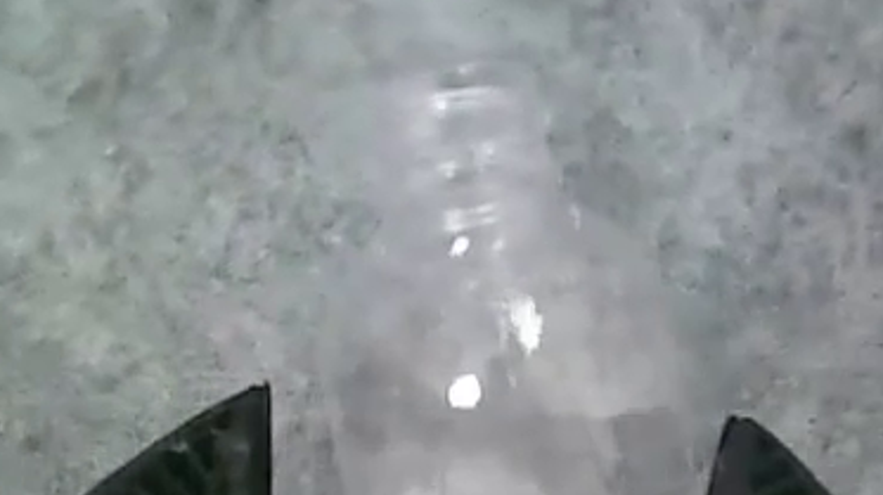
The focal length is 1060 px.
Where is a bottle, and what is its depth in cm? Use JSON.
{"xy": [512, 413], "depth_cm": 15.3}
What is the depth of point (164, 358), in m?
0.15
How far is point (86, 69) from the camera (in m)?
0.13
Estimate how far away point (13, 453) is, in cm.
15.3
